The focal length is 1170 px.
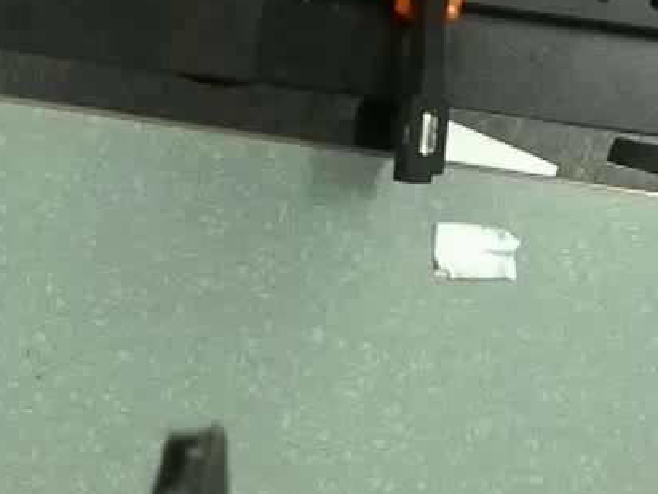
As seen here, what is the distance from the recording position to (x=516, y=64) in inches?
22.09

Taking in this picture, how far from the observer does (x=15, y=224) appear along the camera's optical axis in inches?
21.56

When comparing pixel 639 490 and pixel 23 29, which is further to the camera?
pixel 639 490

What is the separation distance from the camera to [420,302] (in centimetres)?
57.1

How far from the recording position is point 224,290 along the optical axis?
22.07 inches

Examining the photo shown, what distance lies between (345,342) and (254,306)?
48 millimetres

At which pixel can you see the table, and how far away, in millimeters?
(237,310), 562 millimeters

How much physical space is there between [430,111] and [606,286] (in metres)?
0.134

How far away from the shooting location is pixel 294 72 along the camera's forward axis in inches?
21.84

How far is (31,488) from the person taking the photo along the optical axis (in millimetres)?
560

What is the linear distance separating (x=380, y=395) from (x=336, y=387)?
0.074ft

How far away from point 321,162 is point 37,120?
5.26 inches

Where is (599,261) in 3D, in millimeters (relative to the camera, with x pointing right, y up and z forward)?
(133, -8, 579)

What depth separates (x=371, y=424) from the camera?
574mm

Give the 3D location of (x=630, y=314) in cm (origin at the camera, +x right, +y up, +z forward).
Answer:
(14.9, -3.4, 58.3)

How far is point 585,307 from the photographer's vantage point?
580mm
